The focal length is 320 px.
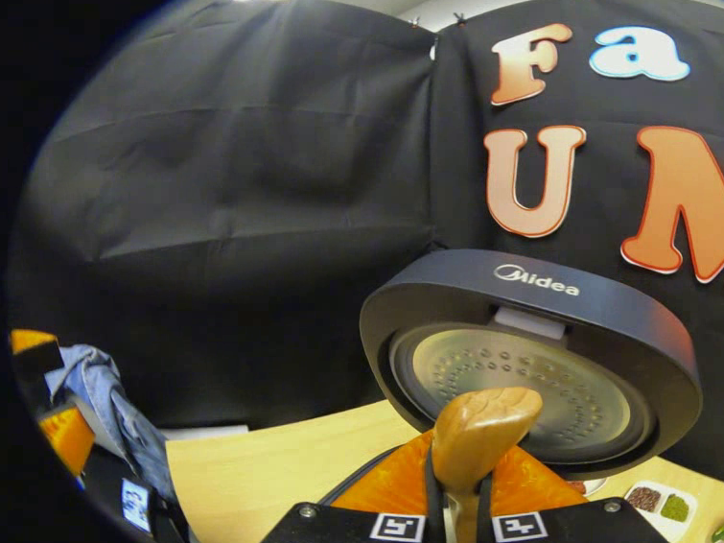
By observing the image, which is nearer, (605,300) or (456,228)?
(605,300)

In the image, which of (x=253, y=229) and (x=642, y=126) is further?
(x=253, y=229)

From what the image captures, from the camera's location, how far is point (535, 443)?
0.573 ft

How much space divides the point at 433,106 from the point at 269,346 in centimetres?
97.9

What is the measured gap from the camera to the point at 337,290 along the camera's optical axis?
937mm

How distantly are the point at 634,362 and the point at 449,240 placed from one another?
77.1 centimetres

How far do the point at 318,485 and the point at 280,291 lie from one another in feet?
2.03

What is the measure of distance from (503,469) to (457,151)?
843 millimetres

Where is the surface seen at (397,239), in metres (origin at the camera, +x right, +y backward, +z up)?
(0.104, -0.913, 0.109)

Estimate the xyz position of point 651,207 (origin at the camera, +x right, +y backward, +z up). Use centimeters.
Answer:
(46.6, -32.8, 14.0)

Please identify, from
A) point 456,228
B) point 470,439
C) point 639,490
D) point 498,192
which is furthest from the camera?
point 456,228

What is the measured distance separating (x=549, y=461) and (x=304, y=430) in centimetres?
46.3

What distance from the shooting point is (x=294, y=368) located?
0.97 metres

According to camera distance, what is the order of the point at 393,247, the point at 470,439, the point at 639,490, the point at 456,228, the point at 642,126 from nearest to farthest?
1. the point at 470,439
2. the point at 639,490
3. the point at 642,126
4. the point at 456,228
5. the point at 393,247

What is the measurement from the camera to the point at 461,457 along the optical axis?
0.268 ft

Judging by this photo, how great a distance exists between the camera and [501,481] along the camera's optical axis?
7.6 cm

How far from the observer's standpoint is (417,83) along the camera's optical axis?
2.687ft

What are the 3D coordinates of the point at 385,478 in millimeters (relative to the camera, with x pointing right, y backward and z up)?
(2, -88, -84)

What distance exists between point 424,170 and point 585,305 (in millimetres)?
885

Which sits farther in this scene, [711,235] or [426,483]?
[711,235]

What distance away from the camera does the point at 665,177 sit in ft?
0.95

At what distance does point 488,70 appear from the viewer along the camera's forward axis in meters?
0.62

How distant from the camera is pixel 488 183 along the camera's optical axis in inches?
26.74
